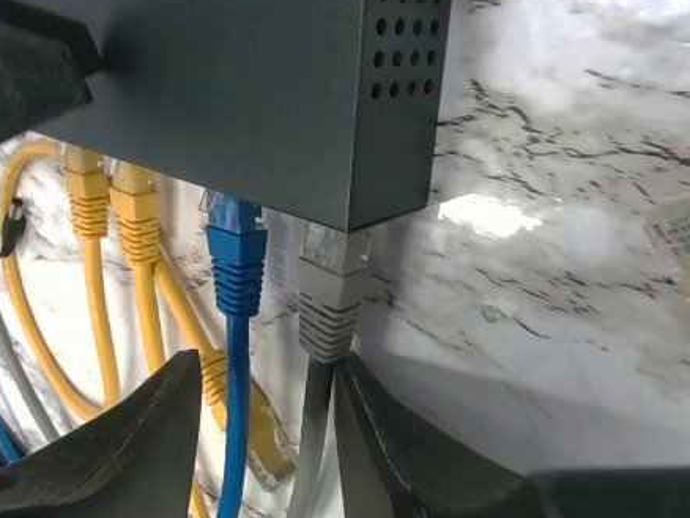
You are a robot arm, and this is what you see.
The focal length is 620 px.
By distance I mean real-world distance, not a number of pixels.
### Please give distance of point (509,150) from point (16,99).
9.3 cm.

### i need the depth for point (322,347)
13.1 cm.

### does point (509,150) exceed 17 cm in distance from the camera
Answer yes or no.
No.

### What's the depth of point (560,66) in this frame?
10.3 cm.

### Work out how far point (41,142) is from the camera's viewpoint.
22.6 cm.

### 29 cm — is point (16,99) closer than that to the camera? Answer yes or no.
Yes.

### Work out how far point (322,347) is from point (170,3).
7.6 cm.

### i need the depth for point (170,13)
12.1 cm.

